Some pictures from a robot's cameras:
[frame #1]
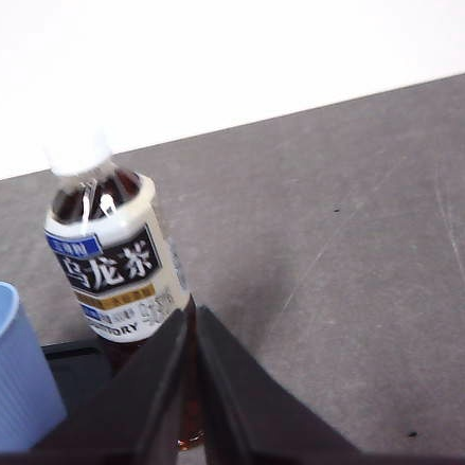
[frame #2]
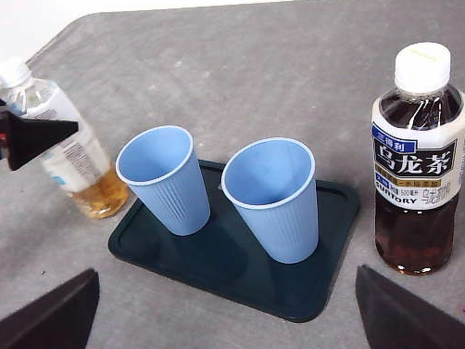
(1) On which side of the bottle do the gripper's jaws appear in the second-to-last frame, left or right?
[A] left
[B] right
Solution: [B]
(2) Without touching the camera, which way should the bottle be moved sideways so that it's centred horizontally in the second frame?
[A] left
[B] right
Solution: [A]
